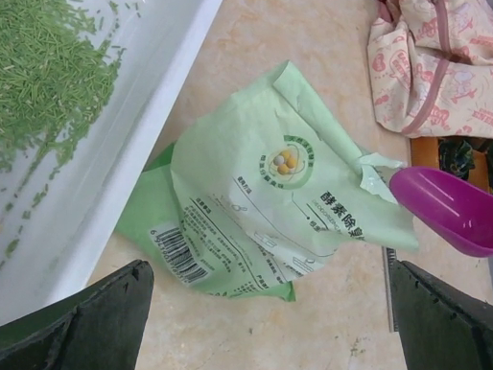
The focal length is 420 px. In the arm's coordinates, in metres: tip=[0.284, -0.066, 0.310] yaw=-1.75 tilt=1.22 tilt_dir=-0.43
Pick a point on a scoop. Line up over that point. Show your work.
Scoop: at (474, 219)
Spot straight below the gripper: (96, 308)
Error right in the picture ≈ 0.268 m
Error up in the picture ≈ 0.077 m
Picture right, in the arm's axes = (cos(yaw), sin(yaw)) = (cos(-1.75), sin(-1.75)) = (-0.178, -0.984)
Picture up, in the arm's axes = (-sin(yaw), cos(yaw)) = (0.984, -0.178)
Move = error right × picture right + error up × picture up = 0.268 × (-0.178, -0.984) + 0.077 × (0.984, -0.178) = (0.028, -0.277) m
New position = tip + move = (0.284, -0.066) + (0.028, -0.277) = (0.312, -0.343) m
Distance to move = √(0.028² + (-0.277)²) = 0.278 m
Lined up to begin with (within 0.02 m)? 0.278 ≥ 0.02, so no
